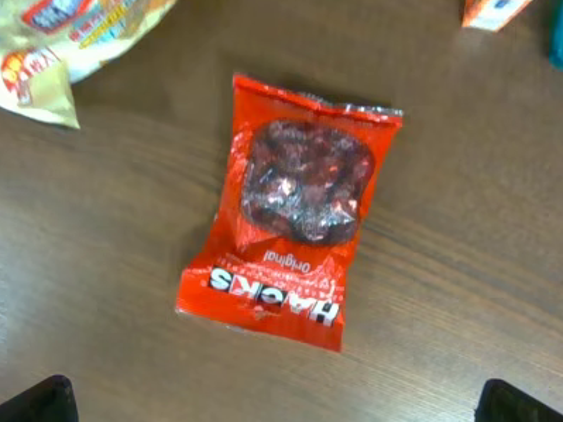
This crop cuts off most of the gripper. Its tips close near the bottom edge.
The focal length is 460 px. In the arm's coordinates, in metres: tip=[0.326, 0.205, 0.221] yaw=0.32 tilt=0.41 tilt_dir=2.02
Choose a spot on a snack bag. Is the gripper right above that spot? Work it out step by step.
Snack bag: at (264, 282)
Spot straight below the gripper: (293, 280)
Offset right in the image ~ -0.019 m
Offset up in the image ~ -0.001 m
Image right, in the arm's axes = (cos(yaw), sin(yaw)) = (cos(0.32), sin(0.32)) = (0.949, 0.315)
Image up, in the arm's axes = (-sin(yaw), cos(yaw)) = (-0.315, 0.949)
Move = offset right * image right + offset up * image up = -0.019 * (0.949, 0.315) + (-0.001) * (-0.315, 0.949) = (-0.018, -0.007) m
Goal = tip + move = (0.326, 0.205) + (-0.018, -0.007) = (0.308, 0.198) m
Distance to move = sqrt((-0.018)**2 + (-0.007)**2) = 0.019 m
Lined up (within 0.02 m)? 0.019 < 0.02, so yes
